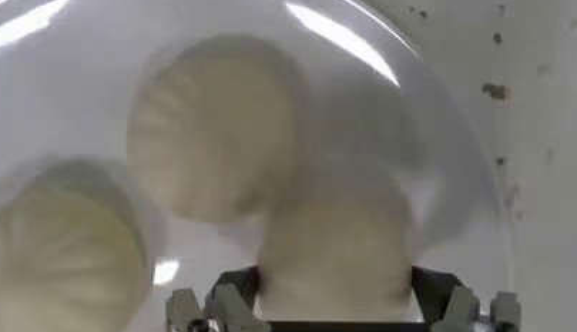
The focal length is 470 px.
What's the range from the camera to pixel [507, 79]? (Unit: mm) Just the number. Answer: 251
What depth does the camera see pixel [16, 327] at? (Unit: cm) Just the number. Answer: 20.7
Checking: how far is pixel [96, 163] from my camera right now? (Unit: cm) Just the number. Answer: 23.7
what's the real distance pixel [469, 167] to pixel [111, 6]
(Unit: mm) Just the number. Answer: 188
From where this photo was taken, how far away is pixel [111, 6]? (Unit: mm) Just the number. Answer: 219
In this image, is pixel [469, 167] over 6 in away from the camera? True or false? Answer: true
